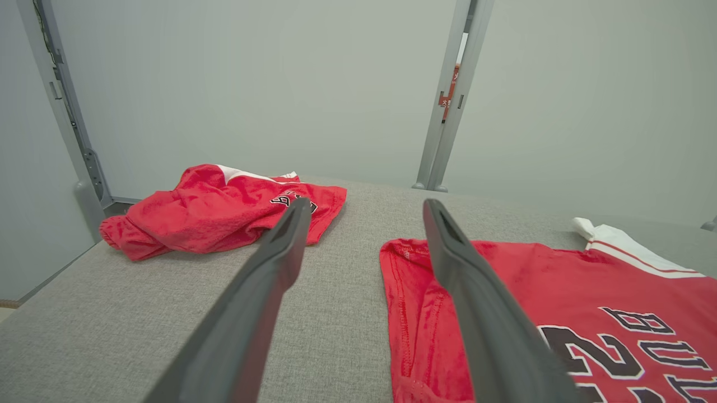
does the spot at 638,23 exceed 0.2 m in distance from the camera
True or false? True
The spot at 642,335 or the spot at 266,132: which one is nearer the camera? Closer: the spot at 642,335
Tell me which of the spot at 336,342 and the spot at 119,190 is more distant from the lens. I'd go with the spot at 119,190.
Quick one: depth of the spot at 71,104 in metres? Close to 0.710 m.
How far does the spot at 471,137 lie from the point of view of this shot in metres? 0.739 m.
Q: distance between the spot at 336,342 and the spot at 471,137 in metres? roughly 0.670 m
I'm wondering how far the spot at 642,335 is from the spot at 266,132. Give it in metres. It comes to 0.783 m.
